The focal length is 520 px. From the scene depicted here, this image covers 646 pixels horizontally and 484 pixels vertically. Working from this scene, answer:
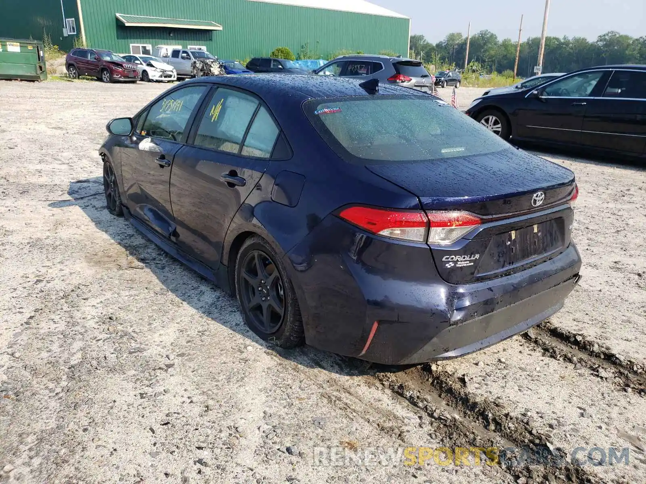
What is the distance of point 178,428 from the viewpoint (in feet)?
8.19

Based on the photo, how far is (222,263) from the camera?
3.49 metres

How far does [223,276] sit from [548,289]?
200cm

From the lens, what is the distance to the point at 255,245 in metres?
3.10

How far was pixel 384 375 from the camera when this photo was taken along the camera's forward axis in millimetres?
2947

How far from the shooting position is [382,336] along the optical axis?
8.23 feet

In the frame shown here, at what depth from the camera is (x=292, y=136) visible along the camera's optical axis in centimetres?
296

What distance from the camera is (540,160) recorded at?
3.18 m

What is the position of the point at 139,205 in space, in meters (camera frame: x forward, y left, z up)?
(4.68, 1.64, 0.32)

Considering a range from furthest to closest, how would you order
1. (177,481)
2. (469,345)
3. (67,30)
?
(67,30) > (469,345) > (177,481)

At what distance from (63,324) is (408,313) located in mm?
2306

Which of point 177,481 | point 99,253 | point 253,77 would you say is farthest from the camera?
point 99,253

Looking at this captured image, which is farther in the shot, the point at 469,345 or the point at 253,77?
the point at 253,77

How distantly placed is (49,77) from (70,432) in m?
27.9

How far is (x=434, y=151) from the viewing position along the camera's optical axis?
296 cm

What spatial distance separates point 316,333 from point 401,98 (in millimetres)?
1703

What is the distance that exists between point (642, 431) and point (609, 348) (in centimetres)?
78

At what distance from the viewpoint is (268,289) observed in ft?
10.2

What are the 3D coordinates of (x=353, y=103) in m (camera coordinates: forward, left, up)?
(3.20, -0.19, 0.84)

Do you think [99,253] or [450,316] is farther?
[99,253]

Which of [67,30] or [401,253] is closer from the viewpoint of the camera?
[401,253]

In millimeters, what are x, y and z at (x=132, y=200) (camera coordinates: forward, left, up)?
(4828, 1757, 381)

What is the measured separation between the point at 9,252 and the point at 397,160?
3.66m
